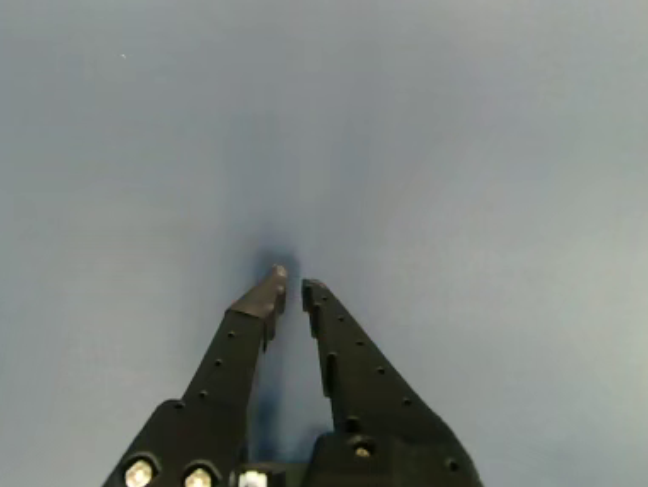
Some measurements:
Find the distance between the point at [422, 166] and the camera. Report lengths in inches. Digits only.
6.8

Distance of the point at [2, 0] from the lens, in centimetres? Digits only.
13.3

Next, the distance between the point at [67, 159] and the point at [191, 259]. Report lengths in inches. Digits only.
2.4

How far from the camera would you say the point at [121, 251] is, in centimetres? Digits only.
15.8

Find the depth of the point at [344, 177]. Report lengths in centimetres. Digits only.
16.7

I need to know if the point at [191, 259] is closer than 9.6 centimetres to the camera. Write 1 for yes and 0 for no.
0

